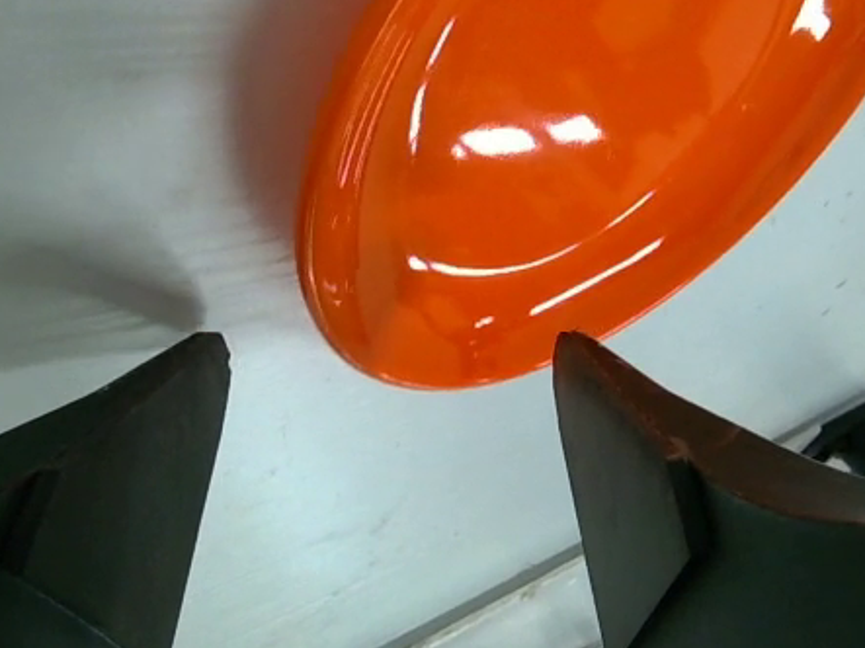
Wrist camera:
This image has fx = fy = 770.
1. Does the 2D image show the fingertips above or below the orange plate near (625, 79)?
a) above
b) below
b
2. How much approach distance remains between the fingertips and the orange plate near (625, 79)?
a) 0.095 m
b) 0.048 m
b
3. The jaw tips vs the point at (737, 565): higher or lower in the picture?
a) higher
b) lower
a
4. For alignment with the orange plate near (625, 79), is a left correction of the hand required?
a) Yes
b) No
b
